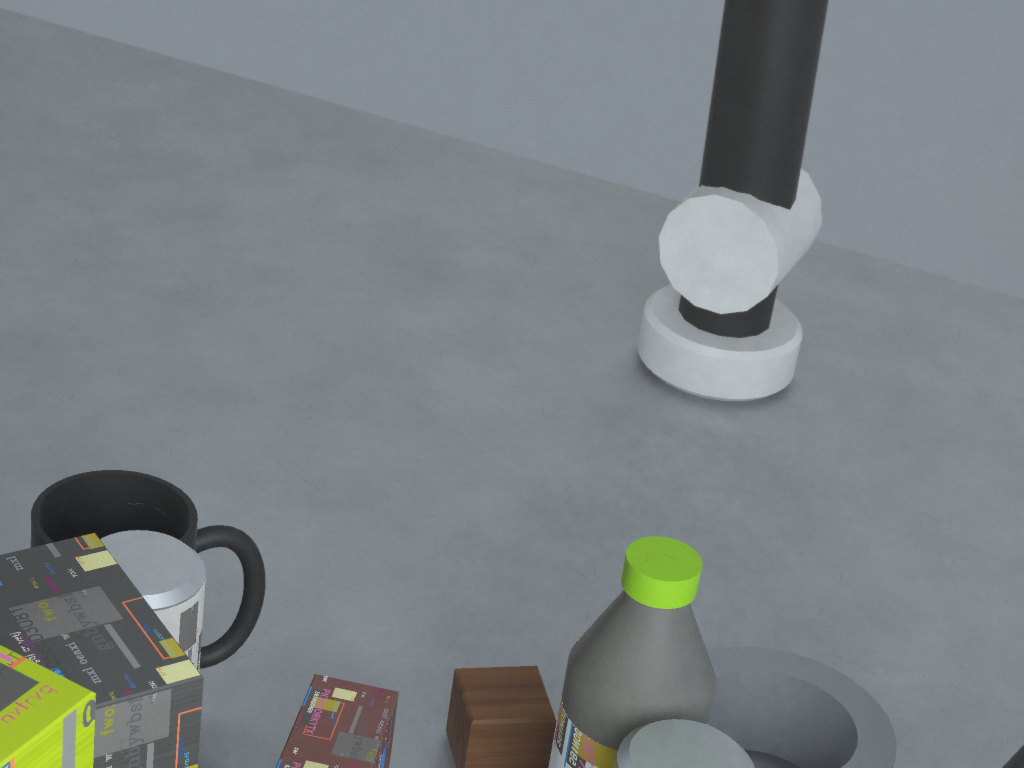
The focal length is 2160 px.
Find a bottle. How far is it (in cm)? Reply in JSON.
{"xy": [636, 659], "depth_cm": 84.0}
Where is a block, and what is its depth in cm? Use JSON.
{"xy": [500, 718], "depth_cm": 96.7}
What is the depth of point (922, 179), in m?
3.599
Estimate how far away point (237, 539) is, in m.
0.966
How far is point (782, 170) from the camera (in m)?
1.261
